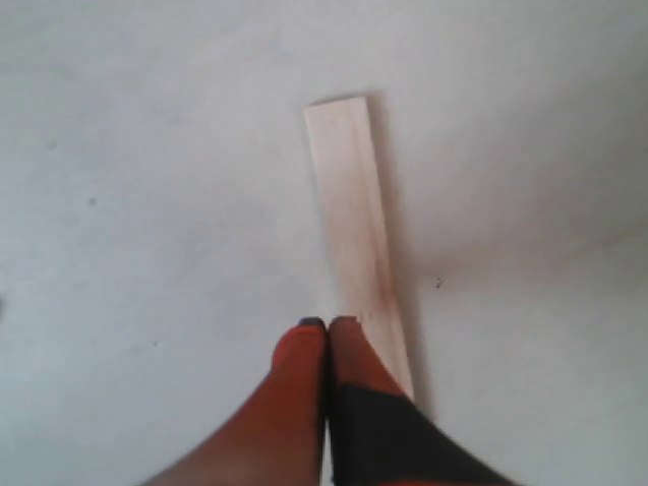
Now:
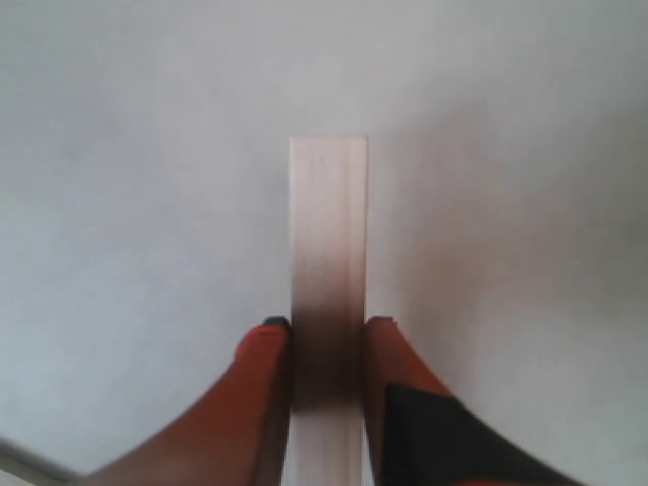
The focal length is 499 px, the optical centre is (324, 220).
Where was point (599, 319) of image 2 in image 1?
[551, 128]
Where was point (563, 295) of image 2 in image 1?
[515, 102]
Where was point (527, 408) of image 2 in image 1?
[475, 222]
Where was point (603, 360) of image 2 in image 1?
[553, 171]
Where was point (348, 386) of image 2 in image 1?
on the gripper
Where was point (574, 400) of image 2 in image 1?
[522, 213]
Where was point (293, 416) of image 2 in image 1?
on the gripper
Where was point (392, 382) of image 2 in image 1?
on the gripper
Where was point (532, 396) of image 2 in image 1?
[481, 210]
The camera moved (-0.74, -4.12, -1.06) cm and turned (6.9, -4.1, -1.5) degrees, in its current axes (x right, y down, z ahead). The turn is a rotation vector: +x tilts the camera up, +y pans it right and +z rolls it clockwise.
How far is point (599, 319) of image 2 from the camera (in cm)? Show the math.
Same point in image 1: (551, 128)
Lens distortion: small
Corrected for the turn = (551, 128) rotated by (-6.9, 4.1, 1.5) degrees = (594, 193)
Parallax in y = 193 - 319 = -126 px
Pixels from centre = 193 - 220 = -27 px
Depth = (focal length * move down - pixels from centre * move ahead) / parallax = (499 * (-4.12) - (-27) * (-1.06)) / (-126) = (-2055.88 - 28.62) / (-126) = -2084.5 / (-126) = 16.5 cm
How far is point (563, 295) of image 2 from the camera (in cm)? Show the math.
Same point in image 1: (515, 102)
Lens distortion: small
Corrected for the turn = (515, 102) rotated by (-6.9, 4.1, 1.5) degrees = (555, 167)
Parallax in y = 167 - 295 = -128 px
Pixels from centre = 167 - 220 = -53 px
Depth = (focal length * move down - pixels from centre * move ahead) / parallax = (499 * (-4.12) - (-53) * (-1.06)) / (-128) = (-2055.88 - 56.18) / (-128) = -2112.06 / (-128) = 16.5 cm
